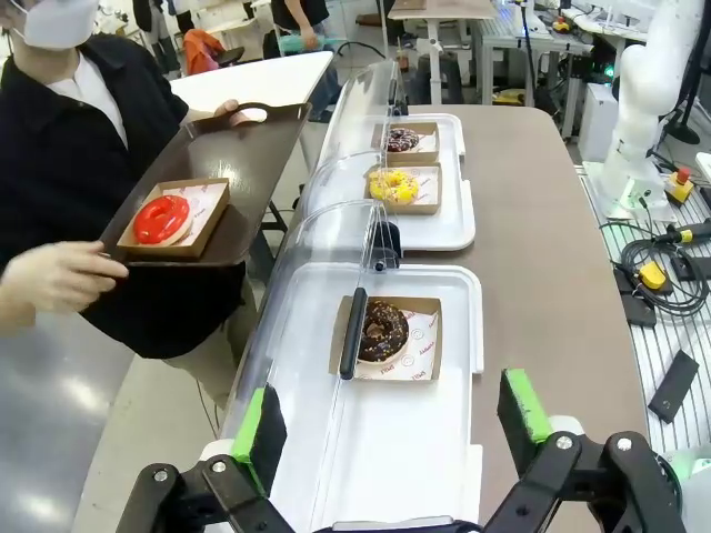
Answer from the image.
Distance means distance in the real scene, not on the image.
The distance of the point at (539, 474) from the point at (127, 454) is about 1773 millimeters.
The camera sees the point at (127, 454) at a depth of 1367 millimeters.
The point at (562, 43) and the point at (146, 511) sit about 2438 millimeters from each other.
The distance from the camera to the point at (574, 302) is 564 millimeters.
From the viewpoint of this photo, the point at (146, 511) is 74 millimeters away.
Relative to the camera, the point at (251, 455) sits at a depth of 103 millimeters.
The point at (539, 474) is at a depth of 79 millimeters.
